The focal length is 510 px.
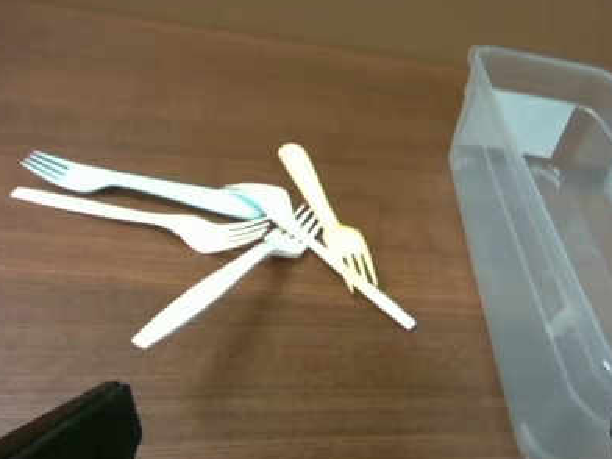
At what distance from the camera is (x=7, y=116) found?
416 millimetres

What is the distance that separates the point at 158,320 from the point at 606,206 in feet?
1.261

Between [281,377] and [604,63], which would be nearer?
[281,377]

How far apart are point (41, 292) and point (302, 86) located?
0.313 m

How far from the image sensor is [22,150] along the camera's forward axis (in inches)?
15.27

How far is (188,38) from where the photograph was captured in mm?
561

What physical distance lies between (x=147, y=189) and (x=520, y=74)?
0.302 metres

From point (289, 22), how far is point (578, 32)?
34.4cm

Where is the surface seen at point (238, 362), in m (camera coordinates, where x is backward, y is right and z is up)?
(-0.276, -0.035, -0.070)

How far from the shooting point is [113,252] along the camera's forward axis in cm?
32.4

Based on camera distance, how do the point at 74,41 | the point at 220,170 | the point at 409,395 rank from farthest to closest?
the point at 74,41 → the point at 220,170 → the point at 409,395

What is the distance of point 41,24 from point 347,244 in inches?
16.21

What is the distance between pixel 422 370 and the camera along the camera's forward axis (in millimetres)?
280

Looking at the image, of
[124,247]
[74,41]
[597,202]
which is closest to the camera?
[124,247]

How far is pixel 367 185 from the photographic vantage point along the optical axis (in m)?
0.404

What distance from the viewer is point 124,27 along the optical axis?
0.559 metres

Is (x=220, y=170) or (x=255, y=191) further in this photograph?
(x=220, y=170)

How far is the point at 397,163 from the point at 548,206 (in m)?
0.136

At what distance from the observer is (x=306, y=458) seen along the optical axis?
0.790 feet

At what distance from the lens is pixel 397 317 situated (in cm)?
30.5

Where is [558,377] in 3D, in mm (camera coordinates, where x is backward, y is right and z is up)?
(-212, 112, -66)

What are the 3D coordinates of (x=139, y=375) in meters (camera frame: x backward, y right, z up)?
(-0.265, -0.081, -0.072)

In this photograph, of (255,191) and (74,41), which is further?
(74,41)
